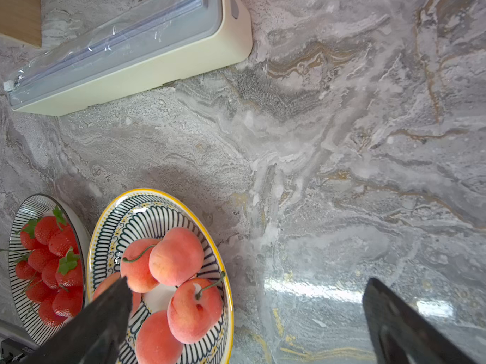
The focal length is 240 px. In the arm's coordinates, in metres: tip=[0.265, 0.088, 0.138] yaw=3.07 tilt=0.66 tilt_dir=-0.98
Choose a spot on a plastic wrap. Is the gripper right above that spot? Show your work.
Plastic wrap: pixel (178, 17)
Where the gripper would land: (308, 224)
Error right in the picture ≈ -0.092 m
Error up in the picture ≈ 0.165 m
Picture right, in the arm's axes = (cos(yaw), sin(yaw)) = (cos(3.07), sin(3.07)) = (-0.997, 0.072)
Picture up, in the arm's axes = (-sin(yaw), cos(yaw)) = (-0.072, -0.997)
Move = error right × picture right + error up × picture up = -0.092 × (-0.997, 0.072) + 0.165 × (-0.072, -0.997) = (0.080, -0.171) m
New position = tip + move = (0.265, 0.088) + (0.080, -0.171) = (0.345, -0.083) m
Distance to move = √(0.080² + (-0.171)²) = 0.189 m
Lined up (within 0.02 m)? 0.189 ≥ 0.02, so no
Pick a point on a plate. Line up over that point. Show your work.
Plate: pixel (141, 215)
Where the gripper would land: (308, 224)
Error right in the picture ≈ -0.197 m
Error up in the picture ≈ -0.006 m (measured parallel to the ground, though from here the point appears above the landing spot)
Picture right, in the arm's axes = (cos(yaw), sin(yaw)) = (cos(3.07), sin(3.07)) = (-0.997, 0.072)
Picture up, in the arm's axes = (-sin(yaw), cos(yaw)) = (-0.072, -0.997)
Move = error right × picture right + error up × picture up = -0.197 × (-0.997, 0.072) + (-0.006) × (-0.072, -0.997) = (0.197, -0.008) m
New position = tip + move = (0.265, 0.088) + (0.197, -0.008) = (0.462, 0.080) m
Distance to move = √(0.197² + (-0.008)²) = 0.197 m
Lined up to begin with (within 0.02 m)? 0.197 ≥ 0.02, so no
